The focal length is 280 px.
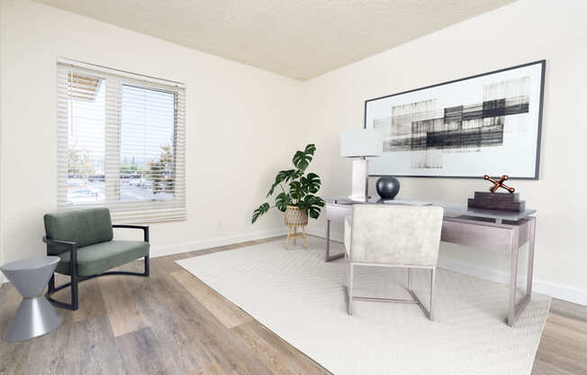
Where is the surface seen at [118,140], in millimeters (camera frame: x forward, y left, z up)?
(3086, 1935, 522)

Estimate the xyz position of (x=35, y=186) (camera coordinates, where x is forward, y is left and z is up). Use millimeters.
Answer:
(2619, 2419, 13)

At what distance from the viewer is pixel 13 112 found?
2.50 m

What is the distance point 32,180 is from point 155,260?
4.51ft

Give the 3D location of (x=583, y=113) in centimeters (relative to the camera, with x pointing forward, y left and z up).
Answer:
(220, -229, 59)

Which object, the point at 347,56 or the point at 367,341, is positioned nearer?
the point at 367,341

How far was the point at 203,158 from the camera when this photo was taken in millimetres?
3703

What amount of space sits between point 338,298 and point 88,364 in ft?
5.36

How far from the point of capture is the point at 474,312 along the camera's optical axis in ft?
6.75

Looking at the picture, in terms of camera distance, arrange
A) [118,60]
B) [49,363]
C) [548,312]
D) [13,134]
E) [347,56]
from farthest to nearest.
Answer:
[347,56] > [118,60] > [13,134] > [548,312] > [49,363]

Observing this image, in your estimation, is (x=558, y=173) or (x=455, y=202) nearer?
(x=558, y=173)

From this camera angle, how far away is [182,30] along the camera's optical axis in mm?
3070

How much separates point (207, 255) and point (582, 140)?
373cm

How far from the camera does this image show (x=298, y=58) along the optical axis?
3.78 m

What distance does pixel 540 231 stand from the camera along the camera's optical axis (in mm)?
2430

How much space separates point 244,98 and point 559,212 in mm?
3727

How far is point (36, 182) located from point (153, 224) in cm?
114

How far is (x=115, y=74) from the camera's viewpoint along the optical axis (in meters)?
3.03

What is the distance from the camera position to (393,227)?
1901 millimetres

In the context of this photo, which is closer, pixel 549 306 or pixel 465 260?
pixel 549 306

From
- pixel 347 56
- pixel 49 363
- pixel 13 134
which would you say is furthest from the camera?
pixel 347 56

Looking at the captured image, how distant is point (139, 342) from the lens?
166cm

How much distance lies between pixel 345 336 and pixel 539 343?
1160 mm
